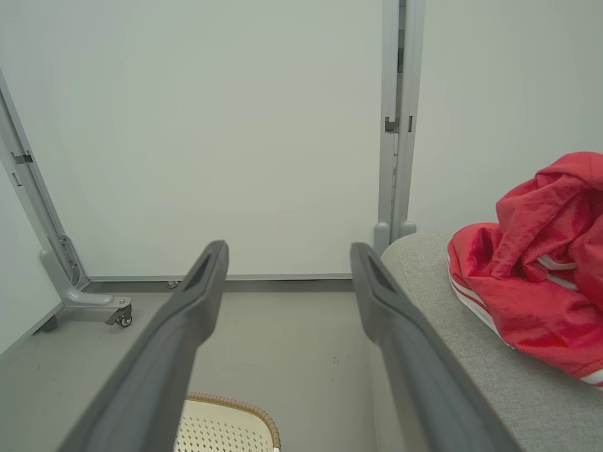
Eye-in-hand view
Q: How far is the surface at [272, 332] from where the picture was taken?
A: 81.0cm
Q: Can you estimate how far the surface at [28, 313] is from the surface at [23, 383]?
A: 17.4cm
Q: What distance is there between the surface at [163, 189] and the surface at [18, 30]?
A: 51.2cm
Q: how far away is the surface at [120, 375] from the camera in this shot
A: 6.0cm
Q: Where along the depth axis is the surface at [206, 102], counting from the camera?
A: 72.5cm
